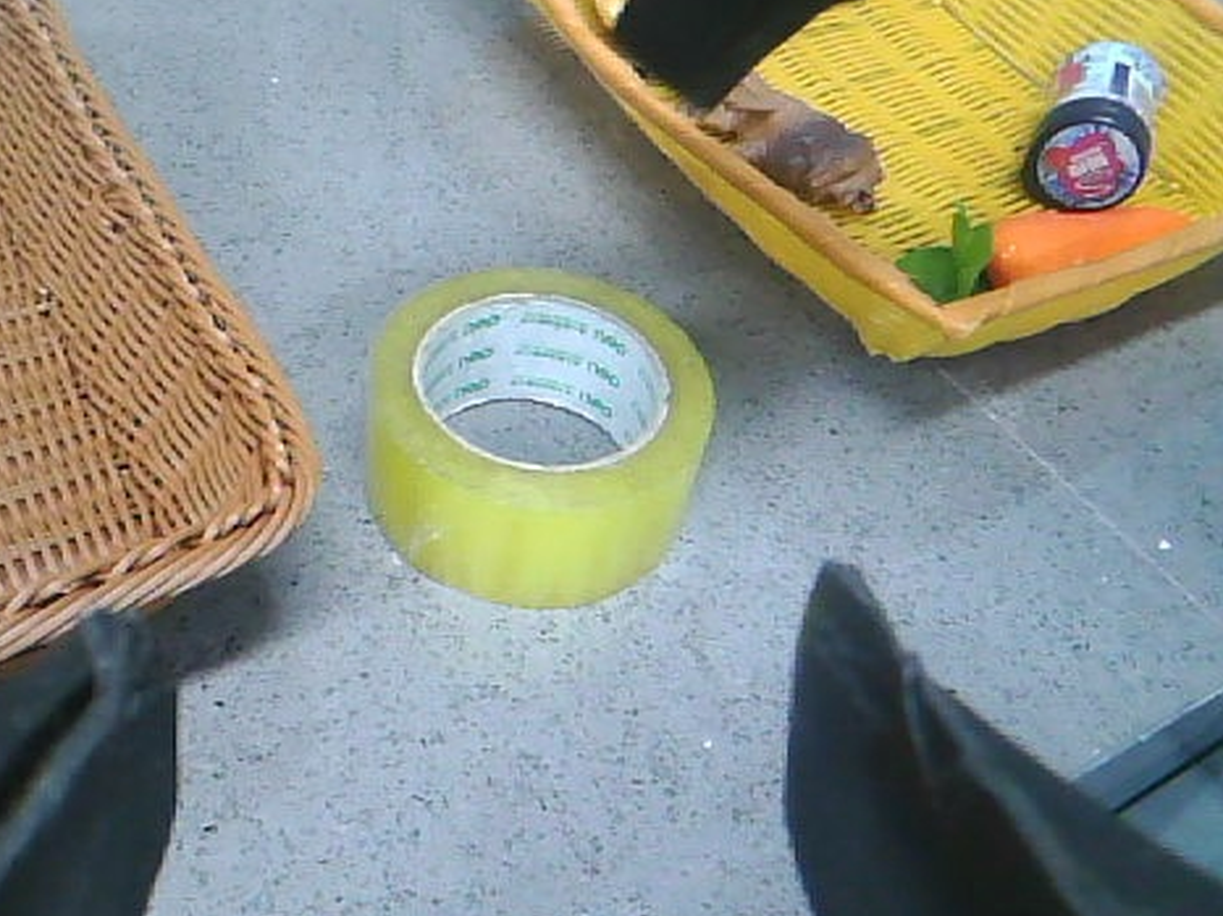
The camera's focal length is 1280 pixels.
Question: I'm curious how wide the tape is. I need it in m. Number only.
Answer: 0.102

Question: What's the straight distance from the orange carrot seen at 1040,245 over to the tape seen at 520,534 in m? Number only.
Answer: 0.247

